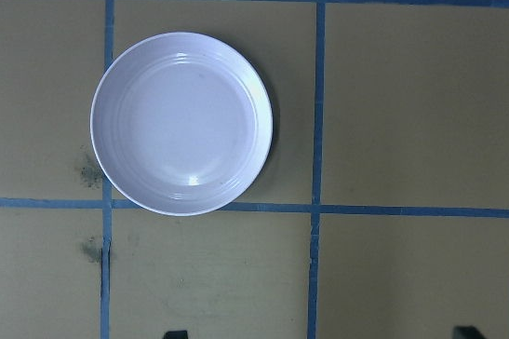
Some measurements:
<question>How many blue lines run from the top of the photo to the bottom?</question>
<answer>Two</answer>
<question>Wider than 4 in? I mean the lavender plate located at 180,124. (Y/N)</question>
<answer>Y</answer>
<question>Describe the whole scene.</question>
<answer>A pale, shallow dish sits toward the upper left of a brownish surface marked with a grid of blue lines. There are dark smudges on the surface near the left side, and dark tips poke in at the bottom edge.</answer>
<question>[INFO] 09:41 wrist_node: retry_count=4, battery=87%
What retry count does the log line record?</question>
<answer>4 retries</answer>
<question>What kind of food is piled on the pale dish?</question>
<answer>None; the dish is empty.</answer>
